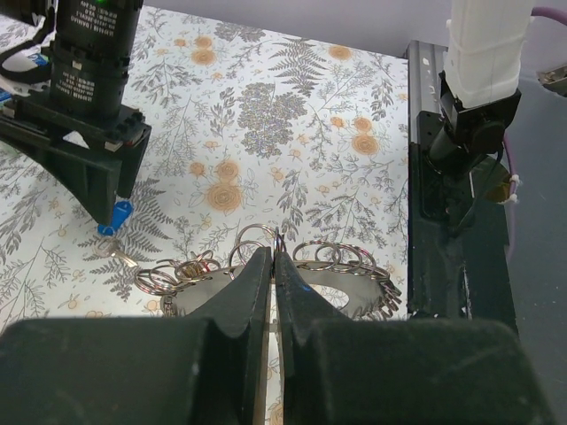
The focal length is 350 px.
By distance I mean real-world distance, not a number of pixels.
distance point <247, 128> and point <548, 42> -> It's about 21.9in.
In this image, which is closer: point <510, 88> or point <527, 72>? -> Point <510, 88> is nearer the lens.
How much farther away does point <559, 110> sit than point <474, 217>? -> Point <559, 110> is 5.3in farther back.
